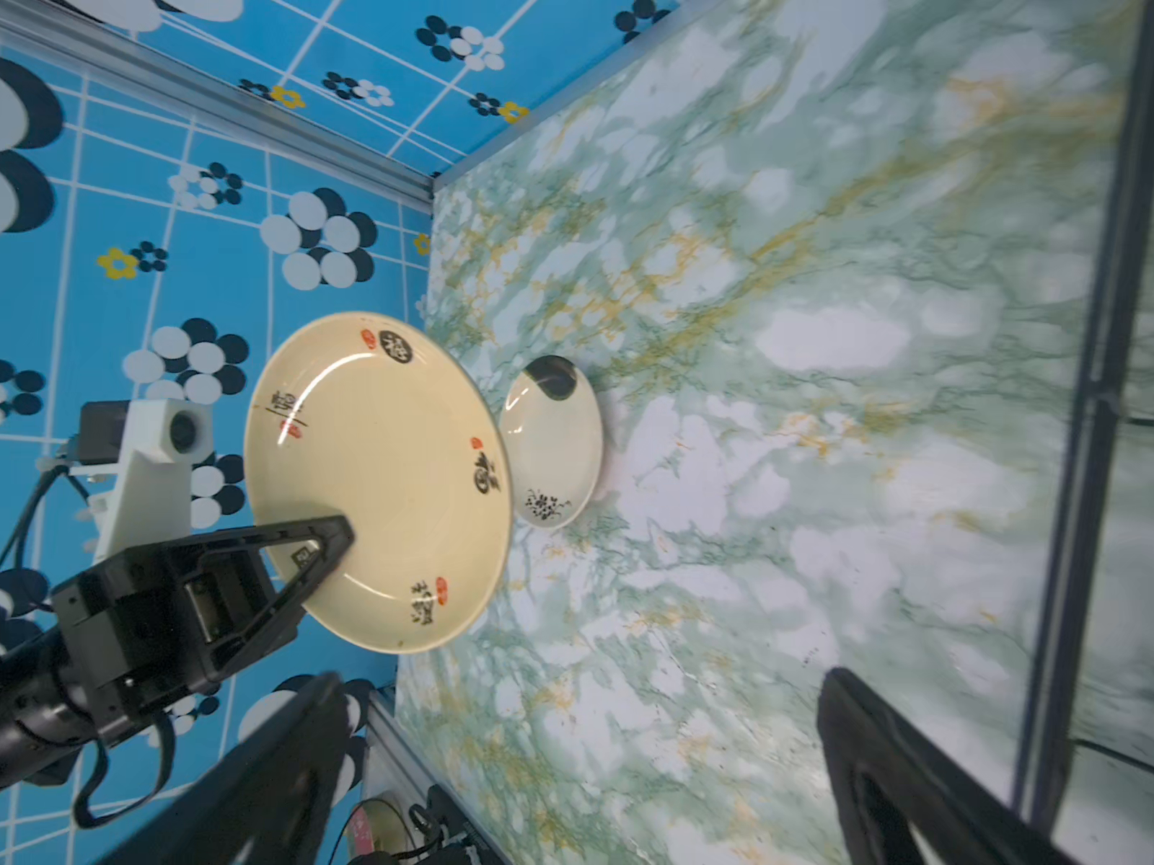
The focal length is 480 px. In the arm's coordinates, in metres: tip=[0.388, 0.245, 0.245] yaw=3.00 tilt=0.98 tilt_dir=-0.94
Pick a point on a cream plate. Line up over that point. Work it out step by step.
Cream plate: pixel (371, 437)
Spot straight below the gripper: (890, 587)
Gap right in the image ≈ -0.168 m
Gap up in the image ≈ 0.069 m
Image right, in the arm's axes = (cos(yaw), sin(yaw)) = (cos(3.00), sin(3.00)) = (-0.990, 0.141)
Image up, in the arm's axes = (-sin(yaw), cos(yaw)) = (-0.141, -0.990)
Move = gap right × image right + gap up × image up = -0.168 × (-0.990, 0.141) + 0.069 × (-0.141, -0.990) = (0.157, -0.092) m
Goal = tip + move = (0.388, 0.245) + (0.157, -0.092) = (0.545, 0.153) m
Distance to move = √(0.157² + (-0.092)²) = 0.182 m
Lined up before moving (within 0.02 m)? 0.182 ≥ 0.02, so no
